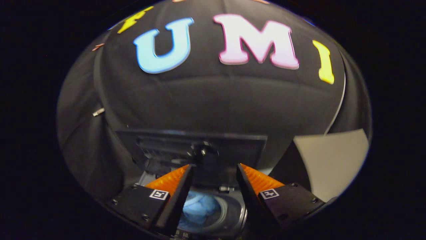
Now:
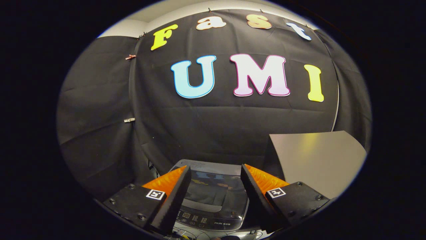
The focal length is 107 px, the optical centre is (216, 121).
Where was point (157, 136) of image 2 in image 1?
[130, 125]
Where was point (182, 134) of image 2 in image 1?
[154, 120]
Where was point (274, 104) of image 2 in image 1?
[279, 76]
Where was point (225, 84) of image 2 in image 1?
[206, 50]
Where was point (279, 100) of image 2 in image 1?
[285, 72]
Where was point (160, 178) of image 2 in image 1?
on the gripper
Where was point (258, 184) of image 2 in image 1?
on the gripper
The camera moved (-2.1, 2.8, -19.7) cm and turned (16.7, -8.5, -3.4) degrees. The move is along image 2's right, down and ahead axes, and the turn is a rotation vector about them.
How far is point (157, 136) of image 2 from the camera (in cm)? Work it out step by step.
In image 1: (130, 125)
Lens distortion: too large to triangulate
Depth by eye ≈ 83.4 cm
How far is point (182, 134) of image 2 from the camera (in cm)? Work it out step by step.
In image 1: (154, 120)
Lens distortion: too large to triangulate
Depth by eye ≈ 76.0 cm
